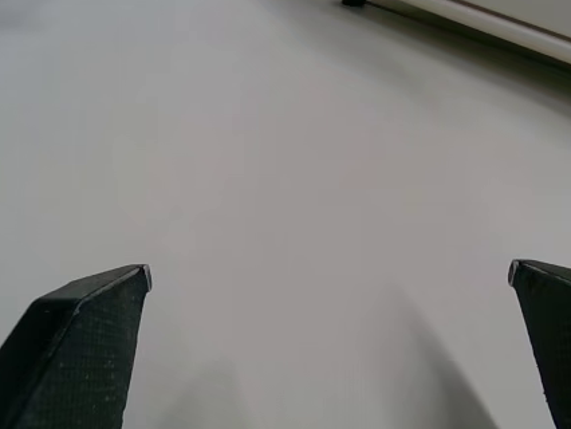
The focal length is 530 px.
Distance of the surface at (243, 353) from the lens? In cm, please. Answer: 12.7 cm
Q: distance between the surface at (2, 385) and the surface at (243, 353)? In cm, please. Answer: 7.1 cm
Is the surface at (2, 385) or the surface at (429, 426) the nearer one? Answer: the surface at (2, 385)
